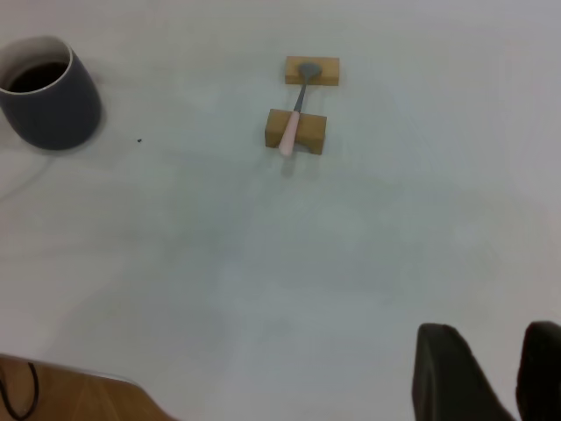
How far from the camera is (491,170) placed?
0.543m

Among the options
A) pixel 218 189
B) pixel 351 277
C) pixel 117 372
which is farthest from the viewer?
pixel 218 189

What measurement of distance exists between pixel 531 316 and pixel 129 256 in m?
0.362

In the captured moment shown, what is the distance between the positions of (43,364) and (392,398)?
28.7 centimetres

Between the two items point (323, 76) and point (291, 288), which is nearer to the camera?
point (291, 288)

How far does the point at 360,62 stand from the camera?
614mm

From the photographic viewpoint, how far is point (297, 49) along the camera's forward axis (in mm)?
623

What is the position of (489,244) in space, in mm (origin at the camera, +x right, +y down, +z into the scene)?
(200, 27, 503)

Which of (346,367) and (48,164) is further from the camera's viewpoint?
(48,164)

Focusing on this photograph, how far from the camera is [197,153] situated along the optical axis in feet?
1.803

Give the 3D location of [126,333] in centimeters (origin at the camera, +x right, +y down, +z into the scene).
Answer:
(-12.7, 10.1, 45.7)

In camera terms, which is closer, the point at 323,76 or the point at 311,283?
the point at 311,283

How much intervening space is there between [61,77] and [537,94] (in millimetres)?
494

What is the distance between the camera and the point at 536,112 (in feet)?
1.905

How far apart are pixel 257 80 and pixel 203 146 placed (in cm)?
10.6

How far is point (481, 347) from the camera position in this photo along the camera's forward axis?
45.5 centimetres

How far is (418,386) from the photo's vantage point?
119mm

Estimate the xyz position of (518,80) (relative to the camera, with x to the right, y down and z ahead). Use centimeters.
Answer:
(27.2, -15.1, 60.3)

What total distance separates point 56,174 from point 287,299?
26.3 cm

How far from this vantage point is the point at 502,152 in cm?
55.4

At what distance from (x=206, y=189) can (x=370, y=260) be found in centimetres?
17.4

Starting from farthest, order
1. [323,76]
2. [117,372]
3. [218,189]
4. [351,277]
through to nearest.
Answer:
1. [323,76]
2. [218,189]
3. [351,277]
4. [117,372]

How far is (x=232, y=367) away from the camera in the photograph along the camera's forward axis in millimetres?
444
